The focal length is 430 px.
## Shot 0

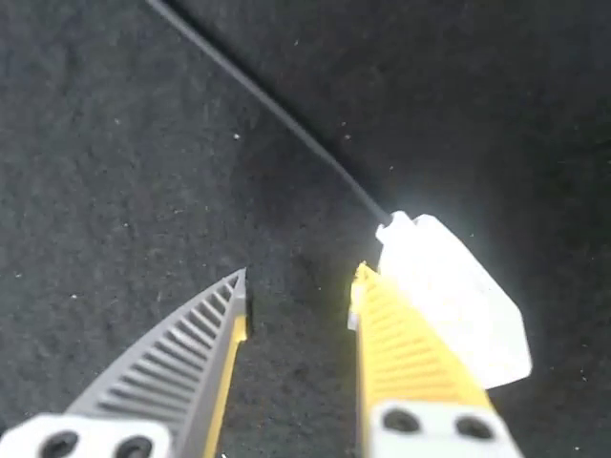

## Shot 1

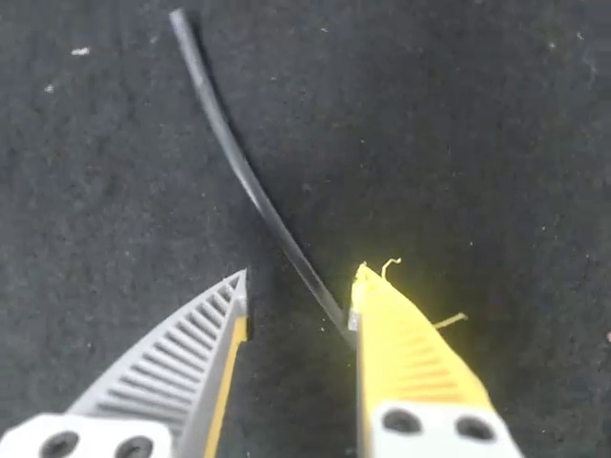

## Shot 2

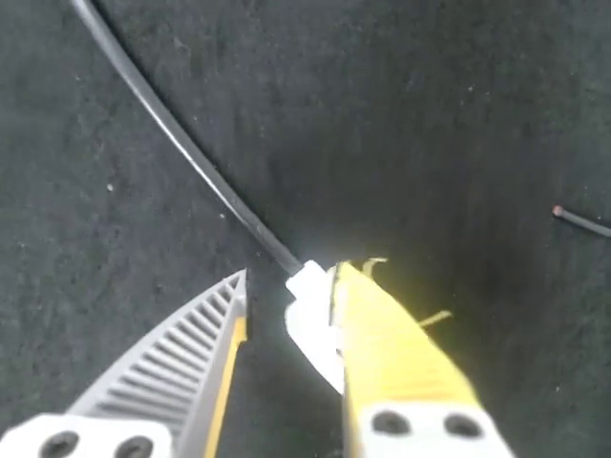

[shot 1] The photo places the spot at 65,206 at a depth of 12.6 cm.
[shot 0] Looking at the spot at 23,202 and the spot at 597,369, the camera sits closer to the spot at 23,202.
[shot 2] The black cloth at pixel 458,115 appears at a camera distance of 12.8 cm.
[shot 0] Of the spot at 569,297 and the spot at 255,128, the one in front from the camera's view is the spot at 255,128.
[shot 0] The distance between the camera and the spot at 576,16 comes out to 12.3 cm.
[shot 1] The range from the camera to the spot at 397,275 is 14.4 cm.
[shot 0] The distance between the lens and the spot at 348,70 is 12.6 cm.
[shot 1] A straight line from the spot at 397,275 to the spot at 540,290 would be 5.3 cm long.
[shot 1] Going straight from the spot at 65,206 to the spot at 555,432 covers 18.8 cm.
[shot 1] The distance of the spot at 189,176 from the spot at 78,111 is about 3.5 cm.
